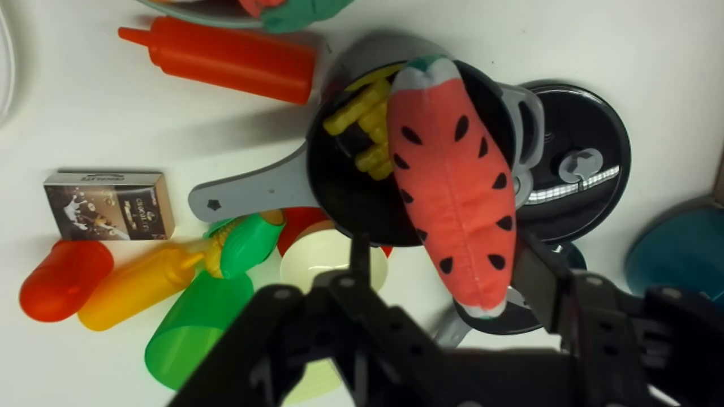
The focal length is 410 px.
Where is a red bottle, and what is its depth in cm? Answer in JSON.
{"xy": [232, 60], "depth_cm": 24.2}
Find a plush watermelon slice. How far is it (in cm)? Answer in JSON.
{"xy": [452, 186], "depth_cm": 15.9}
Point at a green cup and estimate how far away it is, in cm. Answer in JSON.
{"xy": [187, 345], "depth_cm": 33.8}
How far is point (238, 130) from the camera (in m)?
0.295
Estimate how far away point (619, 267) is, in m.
0.387
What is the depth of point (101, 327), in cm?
33.3
